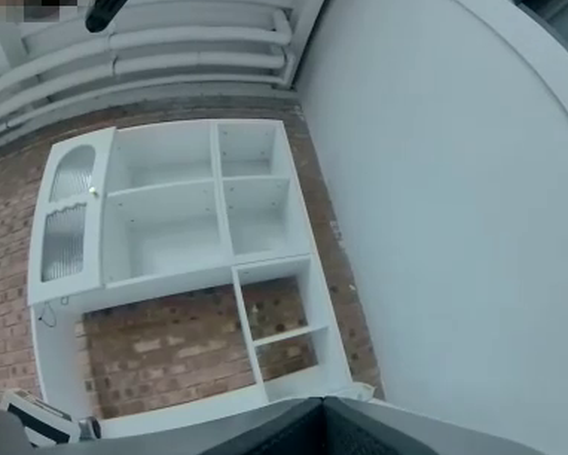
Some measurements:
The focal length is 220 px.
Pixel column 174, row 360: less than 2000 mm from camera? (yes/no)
Yes
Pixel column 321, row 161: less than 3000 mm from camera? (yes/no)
Yes
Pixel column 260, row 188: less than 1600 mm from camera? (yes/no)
Yes
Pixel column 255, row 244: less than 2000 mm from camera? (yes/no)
Yes
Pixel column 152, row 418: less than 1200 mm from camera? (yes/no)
Yes
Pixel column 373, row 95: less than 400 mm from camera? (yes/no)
No
